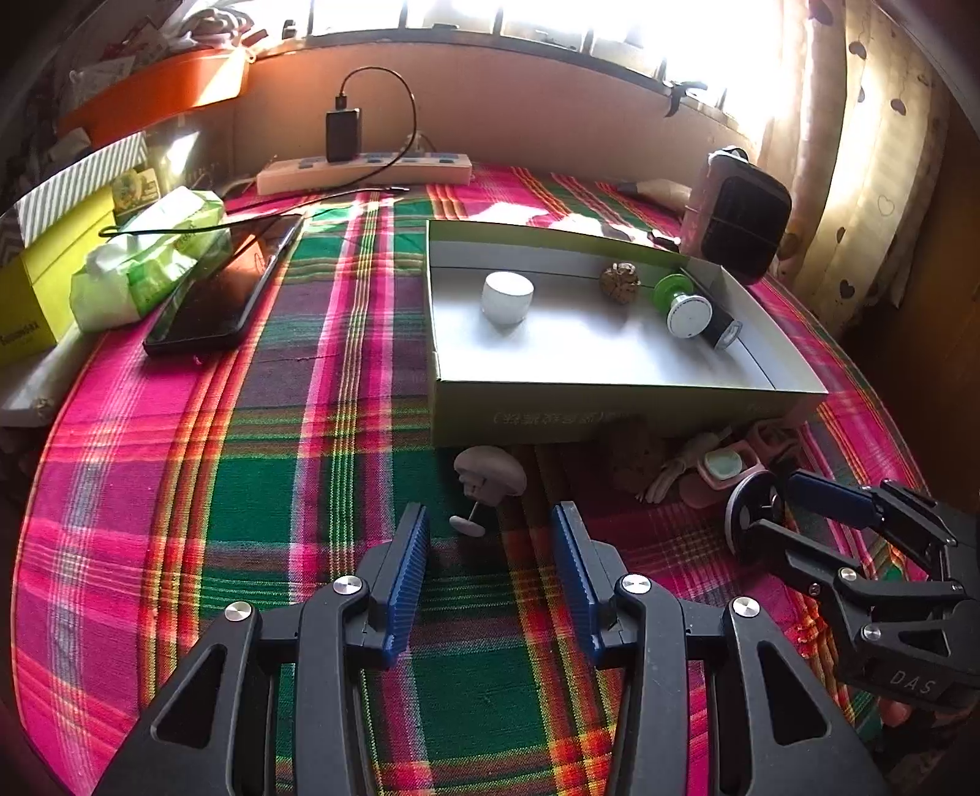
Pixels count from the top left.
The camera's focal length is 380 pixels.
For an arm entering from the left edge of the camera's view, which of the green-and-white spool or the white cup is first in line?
the white cup

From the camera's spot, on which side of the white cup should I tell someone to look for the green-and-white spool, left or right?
right

